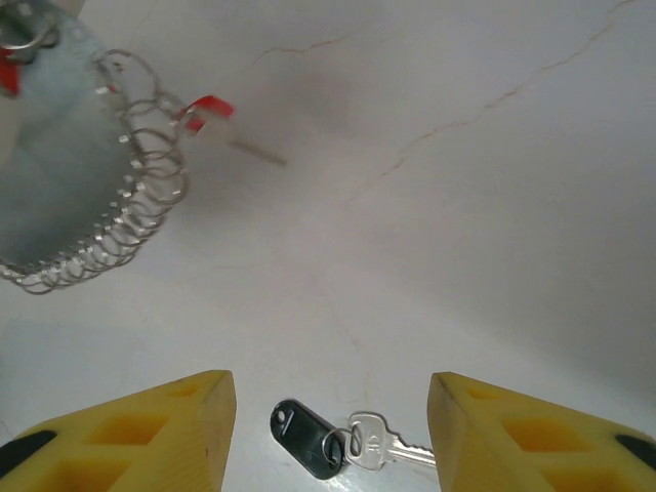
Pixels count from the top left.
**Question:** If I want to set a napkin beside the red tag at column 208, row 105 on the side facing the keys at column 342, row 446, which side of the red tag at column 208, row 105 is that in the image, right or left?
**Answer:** right

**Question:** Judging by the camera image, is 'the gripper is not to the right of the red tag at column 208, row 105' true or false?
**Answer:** false

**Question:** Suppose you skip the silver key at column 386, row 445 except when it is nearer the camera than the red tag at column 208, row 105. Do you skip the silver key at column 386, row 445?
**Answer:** no

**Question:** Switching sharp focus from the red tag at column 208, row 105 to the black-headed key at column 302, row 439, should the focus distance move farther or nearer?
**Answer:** nearer

